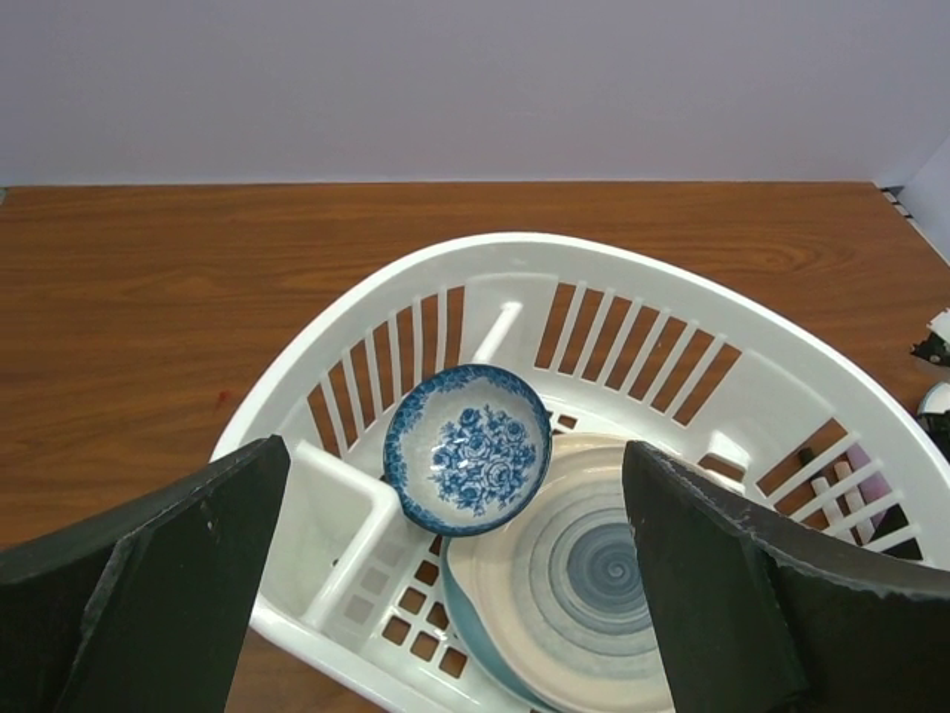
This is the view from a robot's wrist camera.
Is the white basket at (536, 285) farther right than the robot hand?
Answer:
Yes.
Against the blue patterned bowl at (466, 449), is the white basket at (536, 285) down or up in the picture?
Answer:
Up.
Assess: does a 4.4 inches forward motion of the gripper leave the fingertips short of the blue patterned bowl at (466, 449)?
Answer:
Yes.
